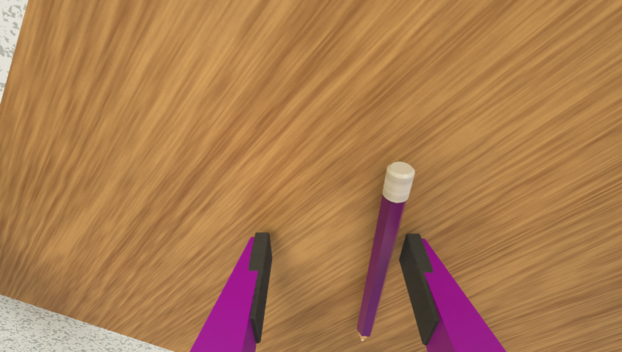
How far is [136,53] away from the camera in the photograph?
0.271 feet

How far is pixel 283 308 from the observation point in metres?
0.163

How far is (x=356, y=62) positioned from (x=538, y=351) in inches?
8.80

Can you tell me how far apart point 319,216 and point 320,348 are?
0.120 m

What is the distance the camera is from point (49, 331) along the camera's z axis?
0.185 m

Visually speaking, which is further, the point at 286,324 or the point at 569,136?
the point at 286,324

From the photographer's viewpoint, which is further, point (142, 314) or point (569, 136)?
point (142, 314)

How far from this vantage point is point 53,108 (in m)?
0.093

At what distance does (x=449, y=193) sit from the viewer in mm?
112

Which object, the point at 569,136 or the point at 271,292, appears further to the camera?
the point at 271,292

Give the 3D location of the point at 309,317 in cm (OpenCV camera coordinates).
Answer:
(-0.1, 8.0, 16.8)

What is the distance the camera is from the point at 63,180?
4.36 inches

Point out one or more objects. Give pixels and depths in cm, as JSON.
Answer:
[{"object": "pencil", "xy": [384, 241], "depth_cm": 11.6}]

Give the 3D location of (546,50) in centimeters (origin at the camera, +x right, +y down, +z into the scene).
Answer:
(6.4, -3.4, 8.0)

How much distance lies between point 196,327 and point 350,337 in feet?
0.306

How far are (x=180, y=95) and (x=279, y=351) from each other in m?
0.177

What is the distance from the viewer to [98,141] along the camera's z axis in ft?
0.329

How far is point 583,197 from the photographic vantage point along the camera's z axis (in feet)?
0.367
